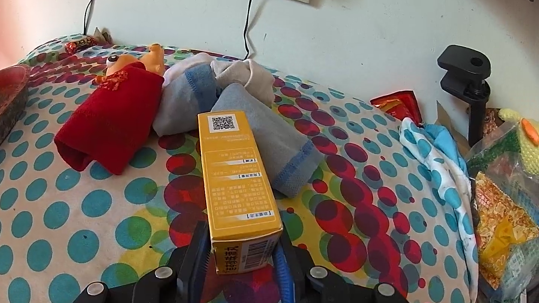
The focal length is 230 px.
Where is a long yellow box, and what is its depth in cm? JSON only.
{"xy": [236, 175], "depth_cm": 10.8}
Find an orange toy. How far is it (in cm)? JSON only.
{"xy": [154, 61], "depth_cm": 21.4}
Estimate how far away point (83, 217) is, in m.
0.130
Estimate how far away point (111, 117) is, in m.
0.145
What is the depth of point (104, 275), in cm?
10.8
